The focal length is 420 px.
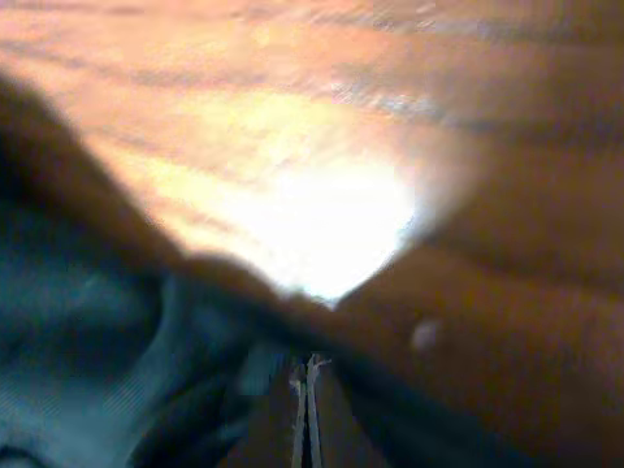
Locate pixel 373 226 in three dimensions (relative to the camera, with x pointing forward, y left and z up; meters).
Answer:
(0.094, -0.014, 0.002)

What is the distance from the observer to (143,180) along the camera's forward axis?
12.1cm

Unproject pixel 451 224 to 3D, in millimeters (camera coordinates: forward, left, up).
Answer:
(86, -29, 2)

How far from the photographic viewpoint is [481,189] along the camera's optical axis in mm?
82

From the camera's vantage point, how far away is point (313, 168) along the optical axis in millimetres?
97

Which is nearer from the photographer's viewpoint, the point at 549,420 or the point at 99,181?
the point at 549,420

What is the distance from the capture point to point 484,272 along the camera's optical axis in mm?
86

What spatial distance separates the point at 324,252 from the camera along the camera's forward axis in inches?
3.99

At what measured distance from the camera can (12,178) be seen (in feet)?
0.467

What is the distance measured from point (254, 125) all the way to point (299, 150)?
0.044 feet

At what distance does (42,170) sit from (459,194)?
0.133 meters

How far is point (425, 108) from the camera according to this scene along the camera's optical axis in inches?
3.26

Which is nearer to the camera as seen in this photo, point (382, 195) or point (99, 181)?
point (382, 195)

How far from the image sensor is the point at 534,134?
2.99 inches

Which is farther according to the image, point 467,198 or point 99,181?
point 99,181

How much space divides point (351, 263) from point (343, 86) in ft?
0.129

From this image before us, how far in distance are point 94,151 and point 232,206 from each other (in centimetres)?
5.2

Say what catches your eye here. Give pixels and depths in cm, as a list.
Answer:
- dark shirt (39, 339): 11.5 cm
- brown bench (545, 156): 7.6 cm
